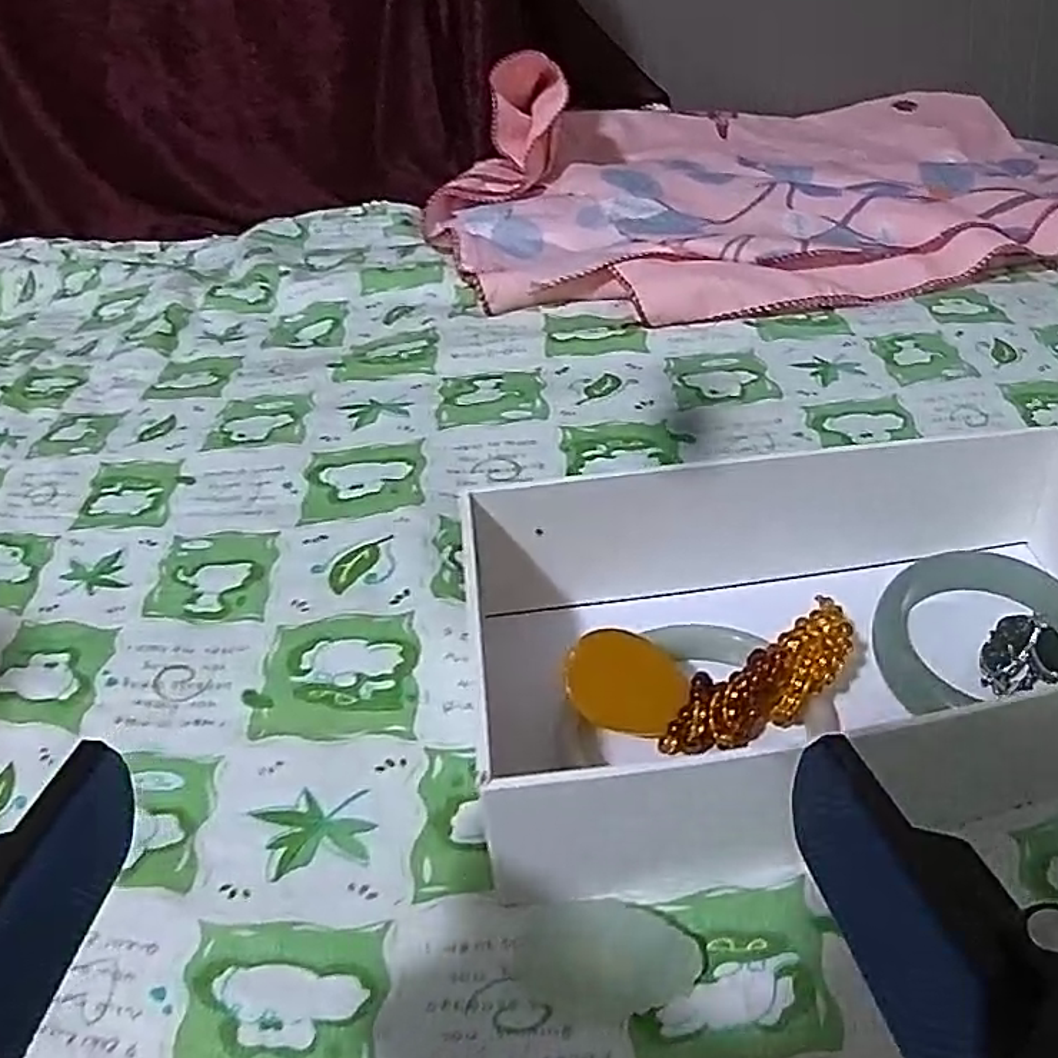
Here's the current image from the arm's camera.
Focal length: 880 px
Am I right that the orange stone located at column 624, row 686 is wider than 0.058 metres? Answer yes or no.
no
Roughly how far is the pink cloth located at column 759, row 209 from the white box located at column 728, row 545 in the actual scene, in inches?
11.8 inches or so.
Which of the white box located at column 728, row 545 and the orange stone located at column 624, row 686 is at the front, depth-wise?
I'd say the orange stone.
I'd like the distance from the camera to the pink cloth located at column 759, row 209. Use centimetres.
Depth: 46.1 centimetres.
